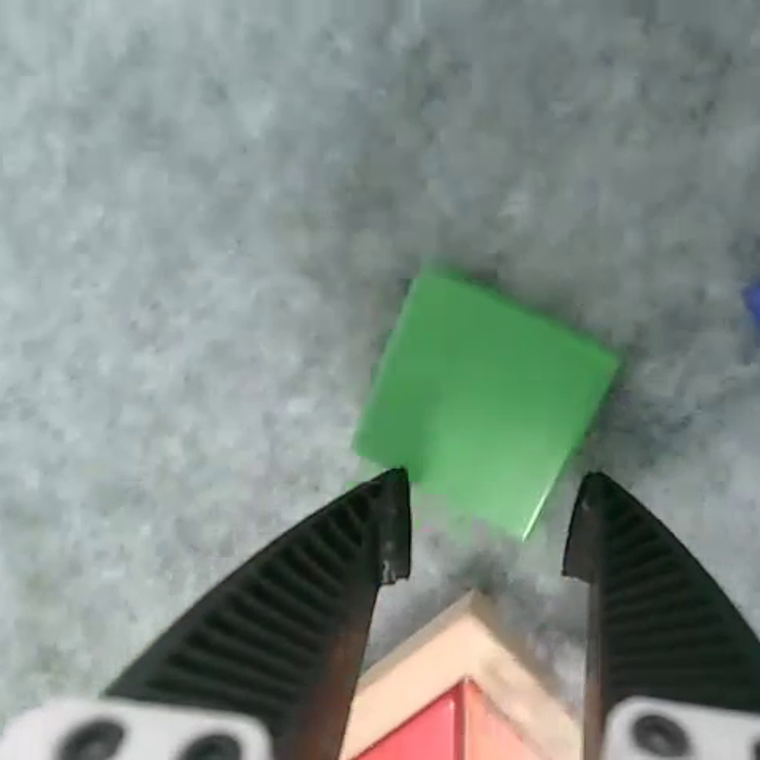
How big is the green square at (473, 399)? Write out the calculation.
Real size ≈ 3.7 cm
Opposite edges: (384, 356), (574, 449)
Apparent size = √((574 − 384)² + (449 − 356)²) = 212 px
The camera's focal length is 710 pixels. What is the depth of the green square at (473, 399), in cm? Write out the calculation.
Depth = focal length × real size / apparent size = 710 × 3.7 / 212 = 12.4 cm
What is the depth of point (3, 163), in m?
0.148
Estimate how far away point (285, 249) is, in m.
0.136
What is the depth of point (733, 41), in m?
0.108
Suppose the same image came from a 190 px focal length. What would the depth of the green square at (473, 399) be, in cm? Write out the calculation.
Depth = focal length × real size / apparent size = 190 × 3.7 / 212 = 3.3 cm
